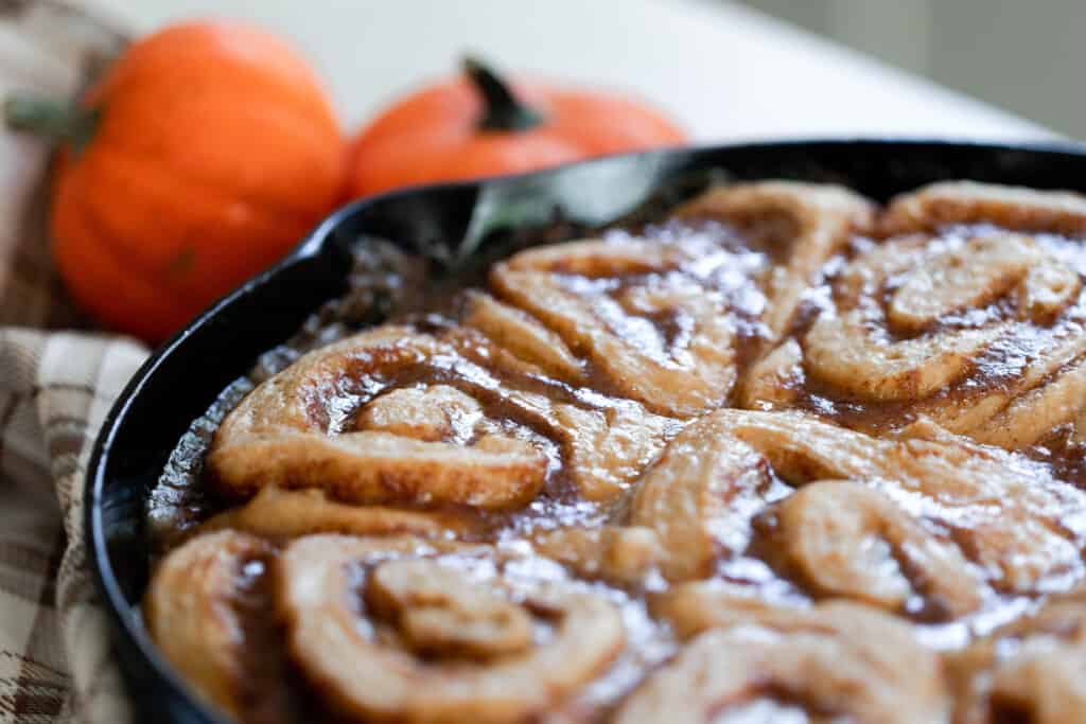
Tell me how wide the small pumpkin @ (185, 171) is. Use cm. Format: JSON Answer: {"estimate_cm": 9}
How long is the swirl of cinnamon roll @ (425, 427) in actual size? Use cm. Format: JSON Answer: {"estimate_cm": 9}
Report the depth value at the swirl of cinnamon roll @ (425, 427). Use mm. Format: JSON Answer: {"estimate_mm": 393}
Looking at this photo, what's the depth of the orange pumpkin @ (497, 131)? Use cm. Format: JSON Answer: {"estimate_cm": 55}
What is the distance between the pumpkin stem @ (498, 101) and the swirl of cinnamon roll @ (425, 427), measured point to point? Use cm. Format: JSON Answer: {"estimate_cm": 17}
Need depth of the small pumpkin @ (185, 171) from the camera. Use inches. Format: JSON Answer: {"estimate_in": 21}
